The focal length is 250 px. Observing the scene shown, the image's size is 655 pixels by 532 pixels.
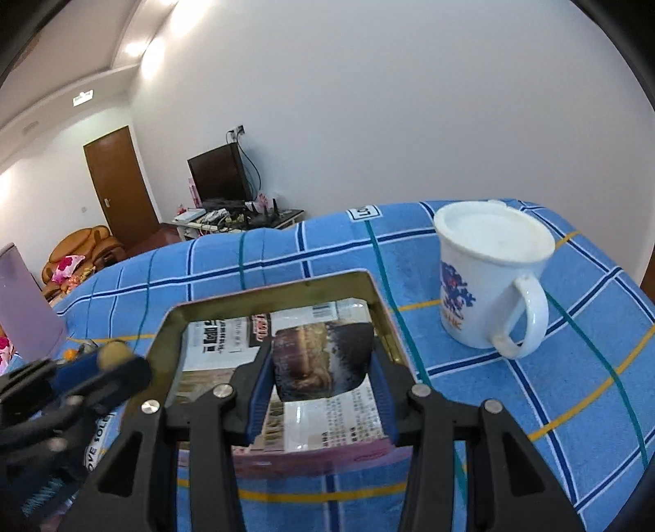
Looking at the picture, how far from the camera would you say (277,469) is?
106 millimetres

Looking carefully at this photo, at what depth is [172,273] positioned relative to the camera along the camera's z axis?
0.975 feet

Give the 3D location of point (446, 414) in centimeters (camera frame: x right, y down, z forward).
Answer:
(4.0, 4.2, 6.3)

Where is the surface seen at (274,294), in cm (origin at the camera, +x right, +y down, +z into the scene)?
(-4.1, 1.3, 22.9)

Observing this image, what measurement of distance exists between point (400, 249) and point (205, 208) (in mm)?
2241

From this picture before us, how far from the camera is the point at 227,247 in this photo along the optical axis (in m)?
0.295

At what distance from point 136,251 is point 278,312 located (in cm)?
415.8

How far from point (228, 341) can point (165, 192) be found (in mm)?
3798

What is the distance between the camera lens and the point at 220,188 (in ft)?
5.819

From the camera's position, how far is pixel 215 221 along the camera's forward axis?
5.637 feet

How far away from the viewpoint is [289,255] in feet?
0.896

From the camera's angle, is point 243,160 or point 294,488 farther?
point 243,160

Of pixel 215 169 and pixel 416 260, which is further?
pixel 215 169

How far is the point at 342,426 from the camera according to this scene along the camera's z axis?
0.147 m

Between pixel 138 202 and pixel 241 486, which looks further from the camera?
pixel 138 202

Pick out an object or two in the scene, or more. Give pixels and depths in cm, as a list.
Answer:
- longan (115,352): 9.3 cm
- dark brown walnut (324,362): 10.2 cm
- white mug (489,278): 13.2 cm

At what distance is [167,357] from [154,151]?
3.715 m

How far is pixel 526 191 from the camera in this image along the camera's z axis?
695 mm
